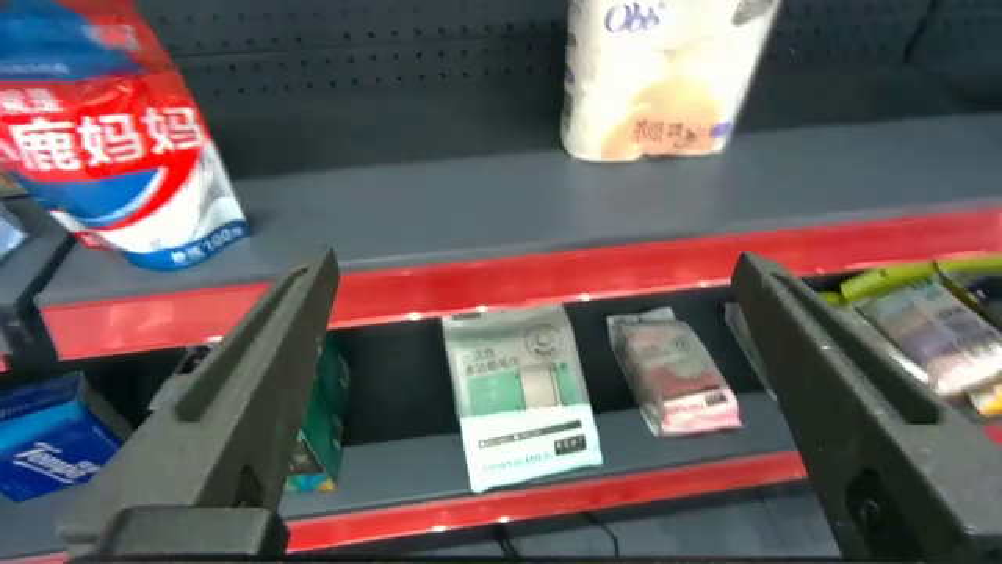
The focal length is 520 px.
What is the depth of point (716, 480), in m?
0.70
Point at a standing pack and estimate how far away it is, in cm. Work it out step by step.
Pixel: (658, 79)
Endpoints: (564, 81), (750, 81)
Size in pixels = 750 - 564 = 186 px
True size: about 15.1 cm
Depth = focal length * true size / size in pixels = 520 * 15.1 / 186 = 42.2 cm
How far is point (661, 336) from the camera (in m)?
0.80
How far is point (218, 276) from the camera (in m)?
0.37
